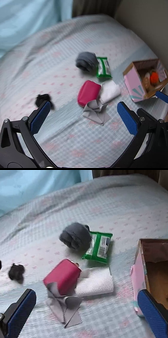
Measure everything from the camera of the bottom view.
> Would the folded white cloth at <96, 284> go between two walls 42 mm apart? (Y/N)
N
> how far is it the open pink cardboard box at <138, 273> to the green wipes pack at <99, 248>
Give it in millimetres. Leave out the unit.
137
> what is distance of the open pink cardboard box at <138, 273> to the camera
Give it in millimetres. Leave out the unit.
262
